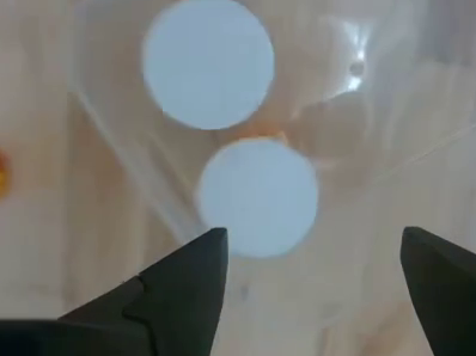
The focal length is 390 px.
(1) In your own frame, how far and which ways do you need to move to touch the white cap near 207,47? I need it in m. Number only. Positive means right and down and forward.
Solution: -0.035, -0.050, 0.043
